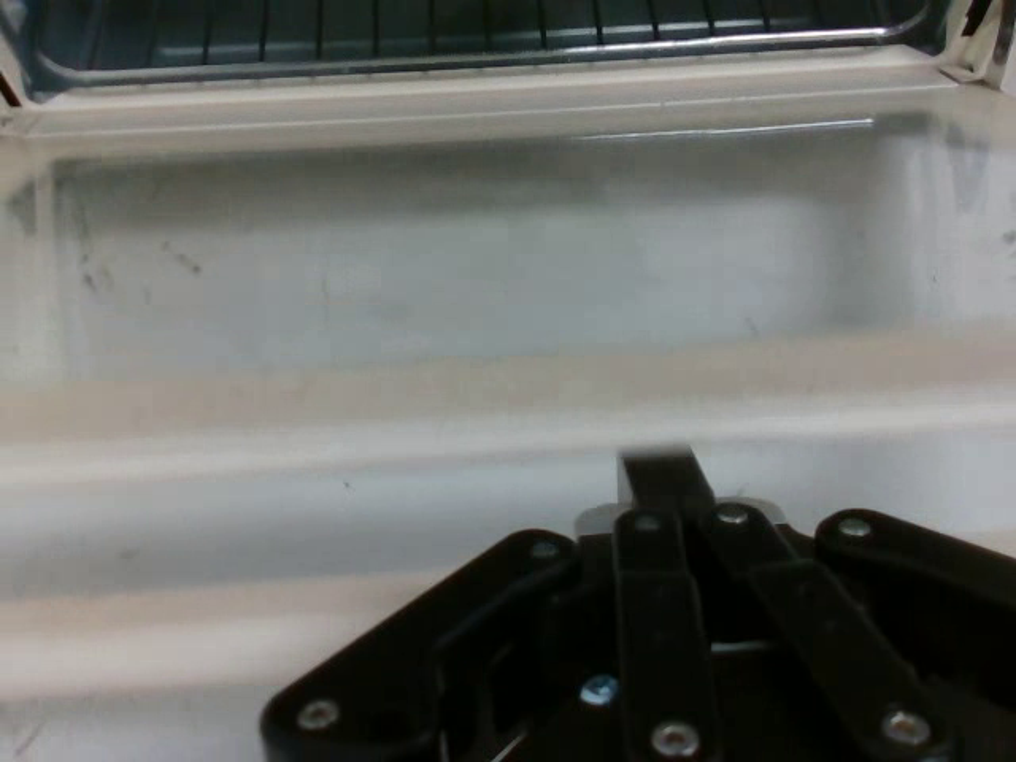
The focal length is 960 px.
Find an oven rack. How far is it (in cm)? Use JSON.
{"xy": [477, 32], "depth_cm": 46.4}
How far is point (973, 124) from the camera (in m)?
0.44
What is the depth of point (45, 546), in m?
0.35
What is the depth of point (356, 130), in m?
0.42
